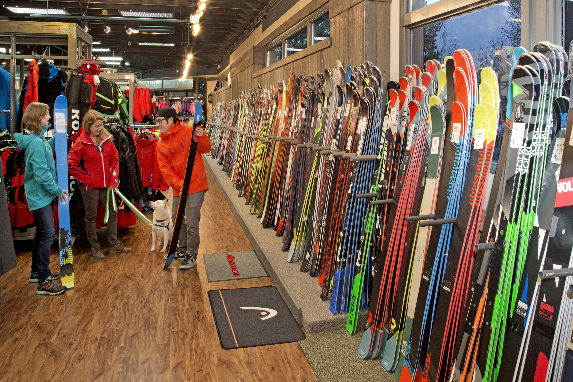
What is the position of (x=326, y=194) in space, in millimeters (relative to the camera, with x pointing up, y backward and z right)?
(-24, -3265, 313)

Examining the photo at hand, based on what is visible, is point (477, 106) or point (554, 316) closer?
point (554, 316)

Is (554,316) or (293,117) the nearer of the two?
(554,316)

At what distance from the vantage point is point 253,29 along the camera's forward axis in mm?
9220

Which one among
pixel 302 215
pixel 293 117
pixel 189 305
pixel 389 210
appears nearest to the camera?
pixel 389 210

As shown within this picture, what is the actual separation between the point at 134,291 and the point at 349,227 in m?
1.84

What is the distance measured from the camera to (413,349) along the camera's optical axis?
201 centimetres

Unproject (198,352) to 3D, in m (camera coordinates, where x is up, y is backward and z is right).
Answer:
(-0.97, -2.50, -0.53)

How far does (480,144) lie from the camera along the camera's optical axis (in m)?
1.76

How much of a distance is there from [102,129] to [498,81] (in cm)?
346

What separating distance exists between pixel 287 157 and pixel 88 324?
8.05ft

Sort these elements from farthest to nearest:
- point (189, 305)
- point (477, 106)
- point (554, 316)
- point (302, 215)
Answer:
point (302, 215) → point (189, 305) → point (477, 106) → point (554, 316)

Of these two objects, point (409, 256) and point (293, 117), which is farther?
point (293, 117)

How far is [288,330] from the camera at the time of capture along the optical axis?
2754 millimetres

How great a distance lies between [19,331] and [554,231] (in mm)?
3070

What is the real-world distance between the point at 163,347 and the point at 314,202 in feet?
5.35

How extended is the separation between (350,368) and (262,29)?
7.25 metres

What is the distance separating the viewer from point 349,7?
3758 millimetres

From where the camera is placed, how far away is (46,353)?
2465mm

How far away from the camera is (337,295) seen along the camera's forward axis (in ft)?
9.07

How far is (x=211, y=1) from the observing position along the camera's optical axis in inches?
324

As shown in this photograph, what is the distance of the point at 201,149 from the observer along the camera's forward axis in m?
3.74

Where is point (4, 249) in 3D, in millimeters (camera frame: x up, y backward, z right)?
(-422, -3012, -2049)
